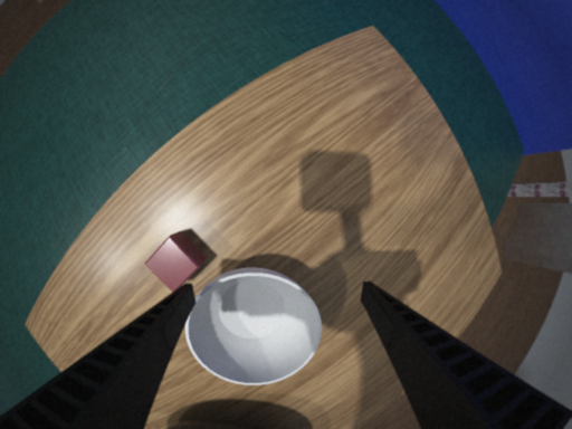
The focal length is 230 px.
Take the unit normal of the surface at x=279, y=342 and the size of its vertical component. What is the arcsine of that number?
37 deg.
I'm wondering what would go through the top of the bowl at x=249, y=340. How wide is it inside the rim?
9.0 cm.
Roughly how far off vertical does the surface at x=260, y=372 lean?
8 deg.
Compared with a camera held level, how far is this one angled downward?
80 deg.
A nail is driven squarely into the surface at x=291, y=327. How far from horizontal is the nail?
39 deg.
